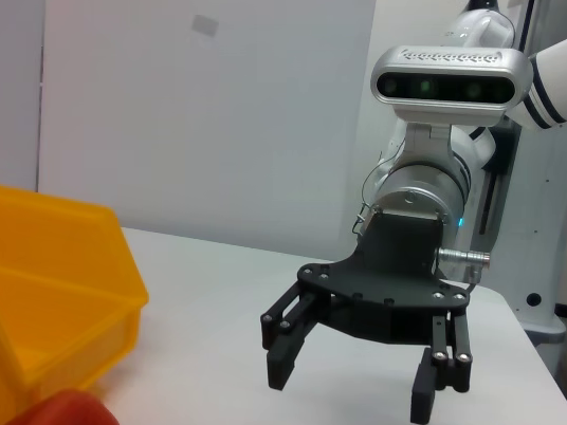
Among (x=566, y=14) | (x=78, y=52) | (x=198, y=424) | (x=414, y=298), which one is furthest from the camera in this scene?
(x=566, y=14)

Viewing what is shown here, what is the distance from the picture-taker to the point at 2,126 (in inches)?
29.37

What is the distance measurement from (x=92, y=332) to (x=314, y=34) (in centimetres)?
50.9

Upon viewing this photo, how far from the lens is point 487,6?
77.18 inches

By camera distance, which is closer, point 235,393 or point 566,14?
point 235,393

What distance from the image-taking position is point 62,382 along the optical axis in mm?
379

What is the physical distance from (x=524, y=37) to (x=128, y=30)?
1.488 m

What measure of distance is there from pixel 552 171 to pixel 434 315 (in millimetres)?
1751

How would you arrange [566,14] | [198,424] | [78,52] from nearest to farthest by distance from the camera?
[198,424], [78,52], [566,14]

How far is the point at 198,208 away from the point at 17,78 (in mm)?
268

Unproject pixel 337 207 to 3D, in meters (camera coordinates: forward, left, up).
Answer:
(0.839, -0.071, 0.006)

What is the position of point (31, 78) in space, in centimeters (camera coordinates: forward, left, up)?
(79.4, 31.0, 16.5)

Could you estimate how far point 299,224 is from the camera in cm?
84.8

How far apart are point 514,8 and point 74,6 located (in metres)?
1.637

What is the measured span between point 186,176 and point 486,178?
1.389 m

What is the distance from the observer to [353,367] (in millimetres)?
542

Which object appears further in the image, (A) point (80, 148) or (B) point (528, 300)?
(B) point (528, 300)

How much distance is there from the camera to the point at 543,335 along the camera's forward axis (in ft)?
6.711

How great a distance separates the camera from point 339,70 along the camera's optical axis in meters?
0.798

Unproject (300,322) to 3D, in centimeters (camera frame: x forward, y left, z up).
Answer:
(35.0, -0.9, -6.0)

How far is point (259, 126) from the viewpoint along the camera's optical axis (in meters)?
0.820

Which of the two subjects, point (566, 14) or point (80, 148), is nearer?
point (80, 148)

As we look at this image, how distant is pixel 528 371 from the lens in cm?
57.6
